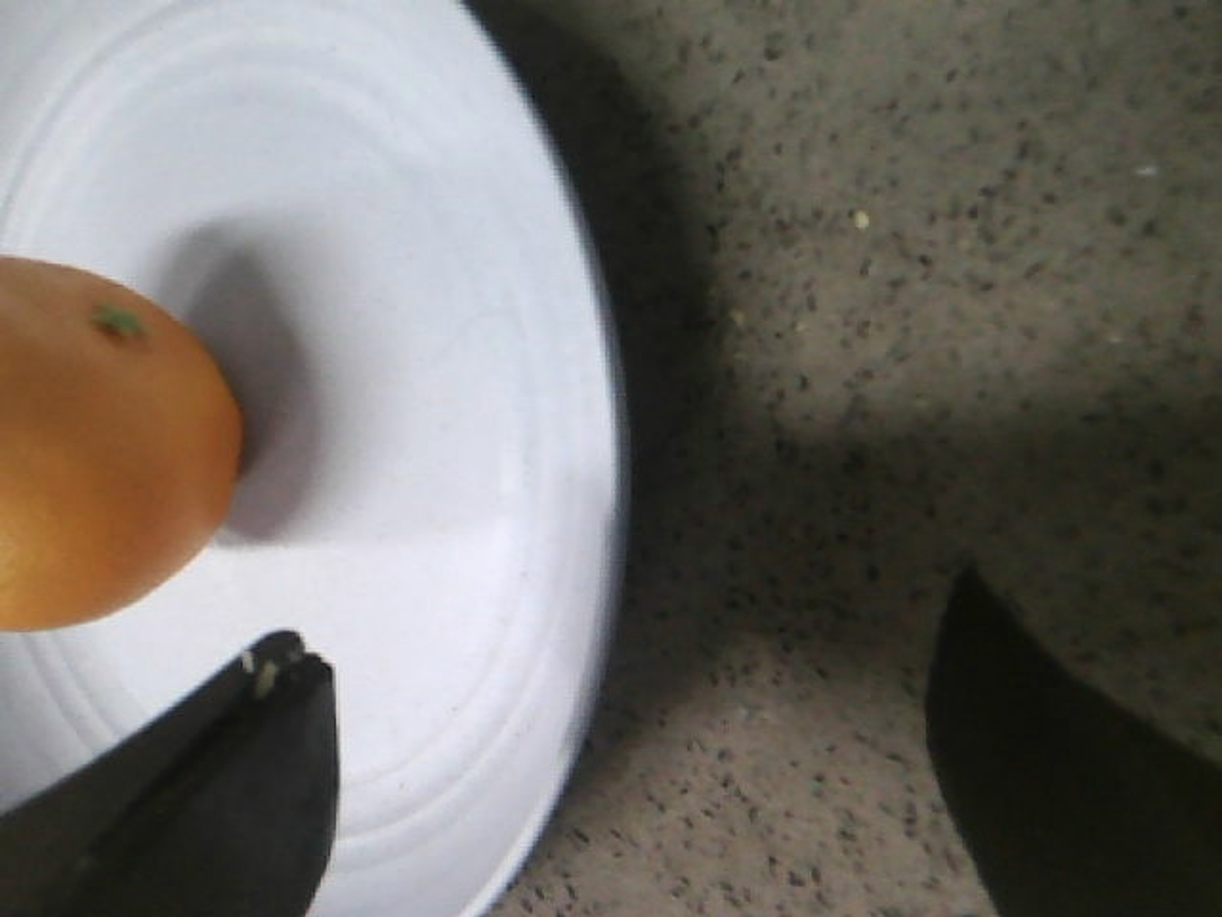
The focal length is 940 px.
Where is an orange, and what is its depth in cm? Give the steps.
Pixel: (121, 421)
Edge pixels: (120, 285), (120, 608)
Apparent span = 608 - 285 = 323 px
True span ≈ 6.2 cm
Depth = focal length * true span / apparent span = 940 * 6.2 / 323 = 18.0 cm
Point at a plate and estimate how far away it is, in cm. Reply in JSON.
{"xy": [329, 180], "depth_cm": 20.0}
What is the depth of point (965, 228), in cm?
14.6
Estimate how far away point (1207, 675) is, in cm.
13.3
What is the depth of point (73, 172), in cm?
23.3
